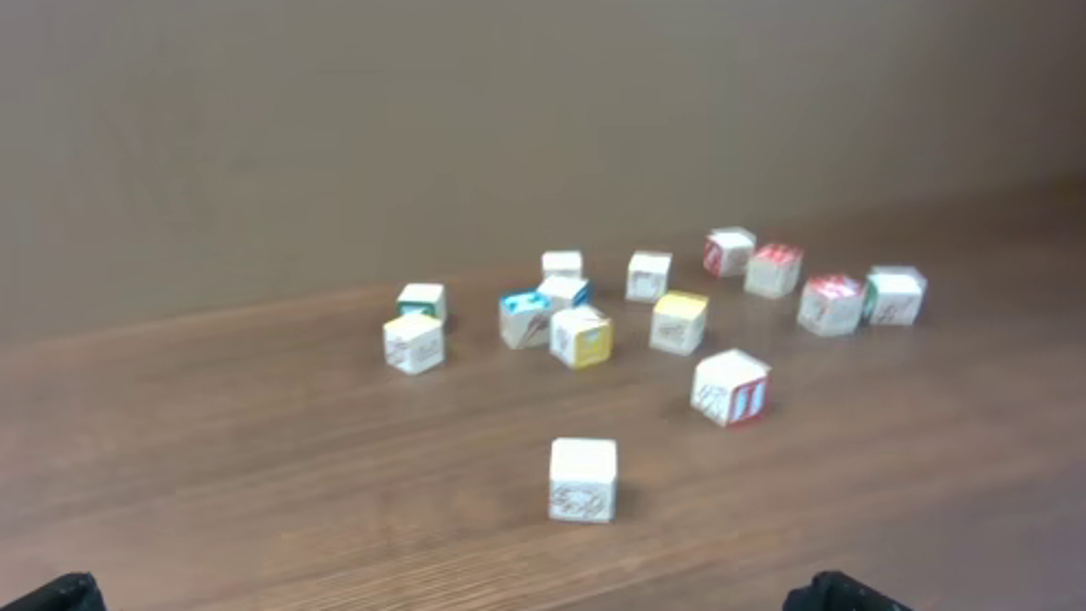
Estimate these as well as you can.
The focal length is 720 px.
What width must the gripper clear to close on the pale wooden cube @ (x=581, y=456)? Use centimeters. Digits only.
3.2
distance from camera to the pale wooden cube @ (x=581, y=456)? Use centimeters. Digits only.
36.1
